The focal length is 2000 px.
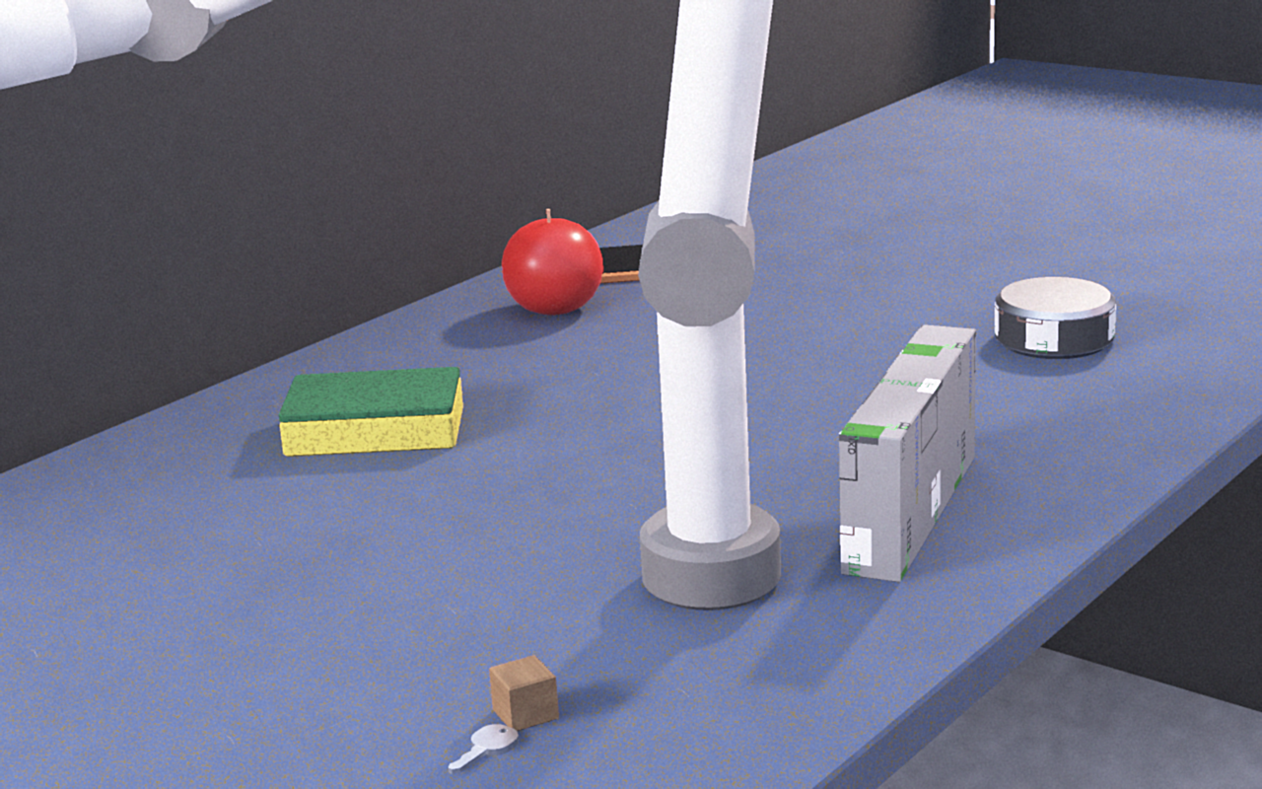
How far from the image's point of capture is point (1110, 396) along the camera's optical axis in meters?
1.345

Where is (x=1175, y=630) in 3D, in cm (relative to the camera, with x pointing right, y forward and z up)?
(65.3, 239.9, -28.3)

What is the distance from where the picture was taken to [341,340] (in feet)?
5.014

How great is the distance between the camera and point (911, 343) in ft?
3.982

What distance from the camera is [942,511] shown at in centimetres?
119.2

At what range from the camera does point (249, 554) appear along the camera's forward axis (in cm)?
119.0

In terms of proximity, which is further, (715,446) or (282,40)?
(282,40)

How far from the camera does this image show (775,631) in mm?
1069

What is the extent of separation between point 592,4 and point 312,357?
0.449 metres

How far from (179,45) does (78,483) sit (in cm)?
31.4

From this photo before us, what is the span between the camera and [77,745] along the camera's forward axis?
0.999 meters

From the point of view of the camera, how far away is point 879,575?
111.6cm

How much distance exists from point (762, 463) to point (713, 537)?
0.622 ft

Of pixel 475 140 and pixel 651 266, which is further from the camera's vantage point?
pixel 475 140

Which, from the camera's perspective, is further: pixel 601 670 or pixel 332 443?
pixel 332 443

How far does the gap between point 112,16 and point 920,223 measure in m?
0.806

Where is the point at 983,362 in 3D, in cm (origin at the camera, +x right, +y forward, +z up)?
(24.9, 141.6, 2.3)
